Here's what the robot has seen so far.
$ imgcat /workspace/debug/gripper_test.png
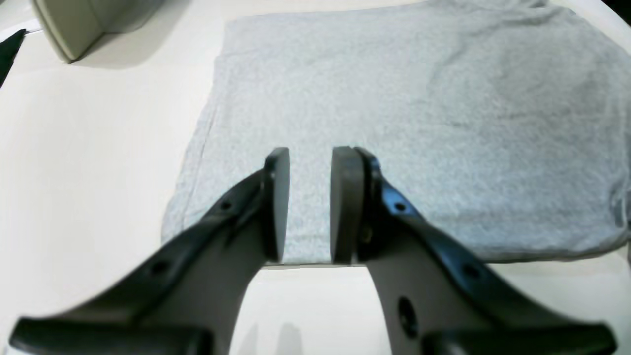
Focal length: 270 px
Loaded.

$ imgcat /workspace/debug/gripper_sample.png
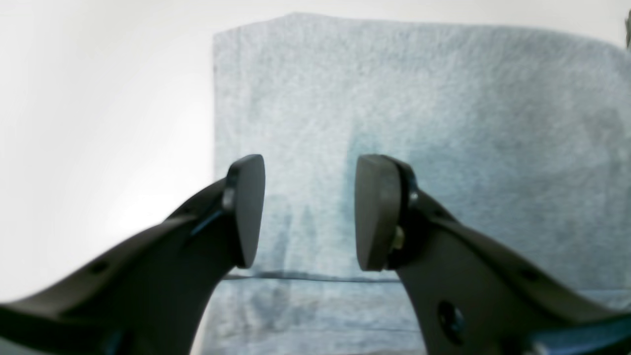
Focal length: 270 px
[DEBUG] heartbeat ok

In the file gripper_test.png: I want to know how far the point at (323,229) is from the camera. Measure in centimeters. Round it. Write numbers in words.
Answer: Twenty-four centimetres
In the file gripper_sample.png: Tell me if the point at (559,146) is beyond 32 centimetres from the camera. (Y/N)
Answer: N
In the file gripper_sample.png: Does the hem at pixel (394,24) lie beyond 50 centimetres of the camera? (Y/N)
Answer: N
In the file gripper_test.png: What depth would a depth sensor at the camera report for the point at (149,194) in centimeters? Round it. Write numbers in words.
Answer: Twenty-six centimetres
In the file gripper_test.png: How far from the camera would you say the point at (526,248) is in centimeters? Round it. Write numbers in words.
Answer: Twenty-two centimetres
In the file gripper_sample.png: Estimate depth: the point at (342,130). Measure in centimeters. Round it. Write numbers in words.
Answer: Twenty-one centimetres
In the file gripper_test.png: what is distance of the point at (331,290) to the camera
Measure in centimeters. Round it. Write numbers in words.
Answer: Twenty-one centimetres
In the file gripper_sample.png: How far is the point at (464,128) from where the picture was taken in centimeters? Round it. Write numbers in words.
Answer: Twenty-two centimetres
